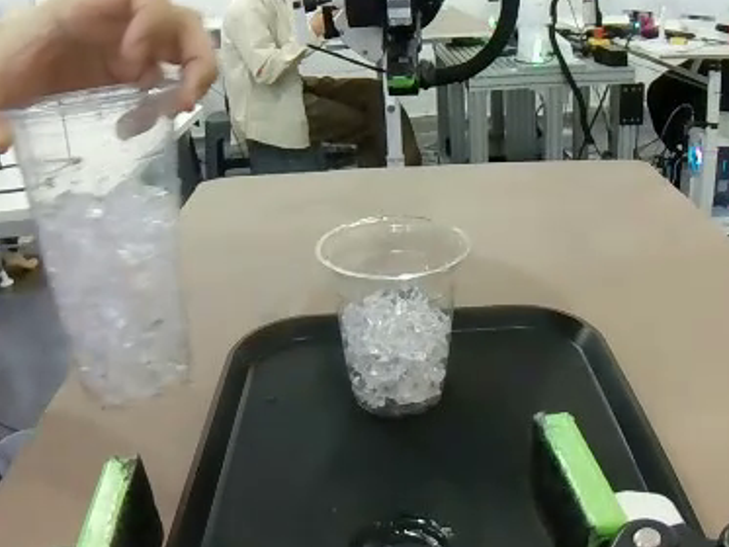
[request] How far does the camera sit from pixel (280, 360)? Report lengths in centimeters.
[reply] Estimated at 51.0 centimeters.
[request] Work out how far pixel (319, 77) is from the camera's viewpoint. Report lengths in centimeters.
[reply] Looks like 258.0 centimeters.
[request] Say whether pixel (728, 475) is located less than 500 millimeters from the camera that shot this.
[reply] yep
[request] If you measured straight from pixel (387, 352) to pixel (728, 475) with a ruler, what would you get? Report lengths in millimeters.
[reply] It's about 215 millimeters.
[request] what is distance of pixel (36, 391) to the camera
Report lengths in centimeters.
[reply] About 202.3 centimeters.
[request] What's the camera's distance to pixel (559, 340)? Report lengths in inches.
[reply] Estimated at 19.9 inches.
